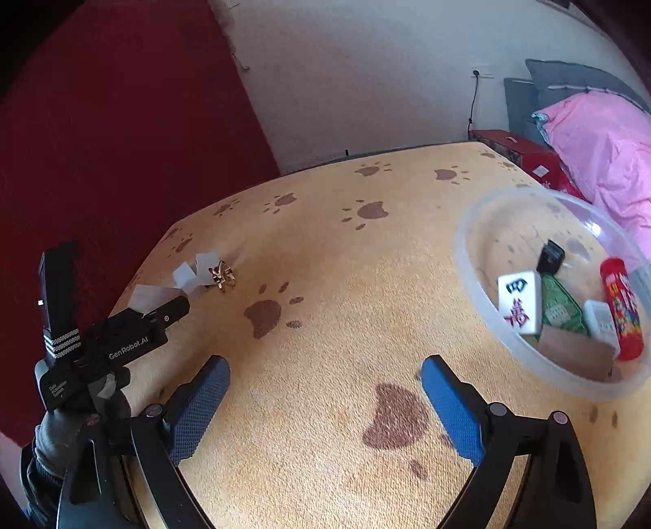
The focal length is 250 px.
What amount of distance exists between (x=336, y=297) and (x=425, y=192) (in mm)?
194

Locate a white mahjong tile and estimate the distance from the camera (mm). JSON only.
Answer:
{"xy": [519, 301], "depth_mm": 124}

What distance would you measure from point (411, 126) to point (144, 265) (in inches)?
58.06

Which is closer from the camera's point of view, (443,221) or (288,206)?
(443,221)

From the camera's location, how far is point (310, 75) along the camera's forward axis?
104.7 centimetres

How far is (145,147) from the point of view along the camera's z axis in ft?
1.601

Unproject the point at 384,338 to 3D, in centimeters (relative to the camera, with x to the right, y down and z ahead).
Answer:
(4.1, 3.7, 17.5)

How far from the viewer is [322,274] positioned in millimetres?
241

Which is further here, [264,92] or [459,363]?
[264,92]

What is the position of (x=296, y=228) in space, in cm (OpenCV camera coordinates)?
(-3.9, -7.6, 31.7)

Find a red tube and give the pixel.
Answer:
(621, 305)

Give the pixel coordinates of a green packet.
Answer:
(562, 305)

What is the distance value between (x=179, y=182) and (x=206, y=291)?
22.36 inches

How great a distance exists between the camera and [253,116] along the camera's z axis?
119.1cm

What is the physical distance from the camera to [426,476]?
0.103m

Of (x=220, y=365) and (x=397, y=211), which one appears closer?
(x=220, y=365)

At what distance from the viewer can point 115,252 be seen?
0.404 metres

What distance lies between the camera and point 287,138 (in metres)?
1.341

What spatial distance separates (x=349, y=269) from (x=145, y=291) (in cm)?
22.3

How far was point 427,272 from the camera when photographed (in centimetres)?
20.4

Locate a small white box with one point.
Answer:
[598,320]
